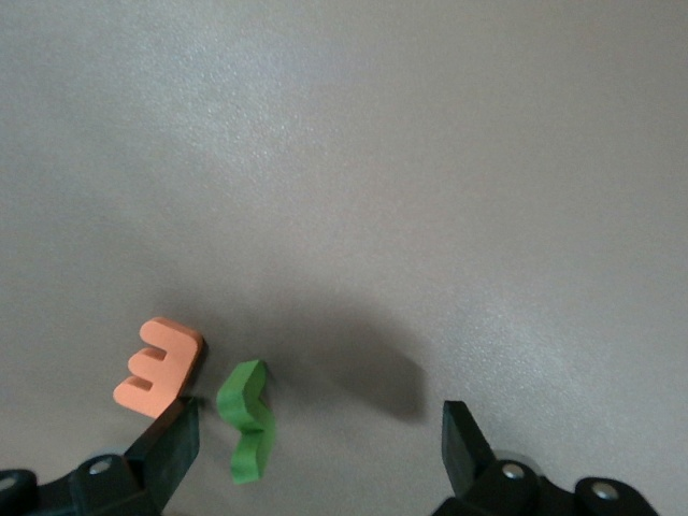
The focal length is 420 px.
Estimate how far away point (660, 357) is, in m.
0.167
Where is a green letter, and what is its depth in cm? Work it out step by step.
Pixel: (247, 419)
Opposite edges: (238, 364), (256, 481)
Apparent size = sqrt((256 - 238)^2 + (481 - 364)^2) = 118 px
Physical size ≈ 3.7 cm
Distance from the camera = focal length * physical size / apparent size = 420 * 3.7 / 118 = 13.2 cm
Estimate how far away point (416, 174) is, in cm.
15.3
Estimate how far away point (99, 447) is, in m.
0.150
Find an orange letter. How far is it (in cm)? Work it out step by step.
Pixel: (159, 367)
Opposite edges: (141, 413), (179, 323)
Apparent size = sqrt((179 - 141)^2 + (413 - 323)^2) = 98 px
Physical size ≈ 3.4 cm
Distance from the camera = focal length * physical size / apparent size = 420 * 3.4 / 98 = 14.6 cm
